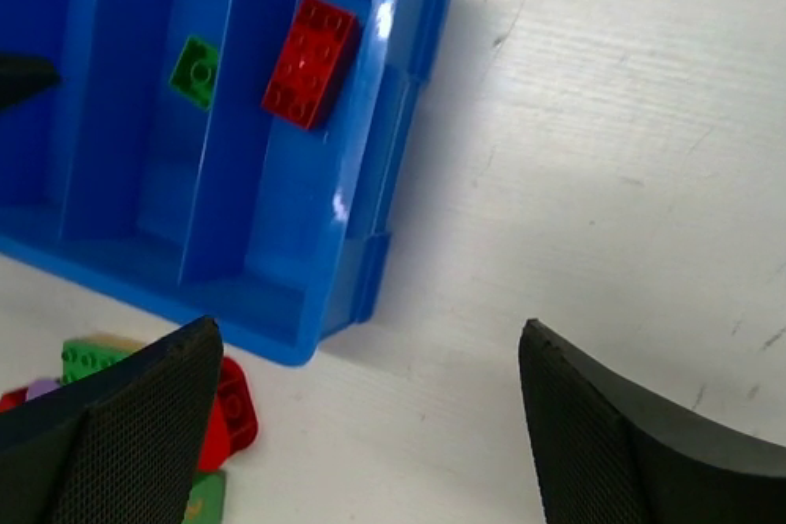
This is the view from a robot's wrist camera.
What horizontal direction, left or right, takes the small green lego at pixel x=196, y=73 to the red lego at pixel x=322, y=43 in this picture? right
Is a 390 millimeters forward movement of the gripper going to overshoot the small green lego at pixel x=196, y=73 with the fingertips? yes
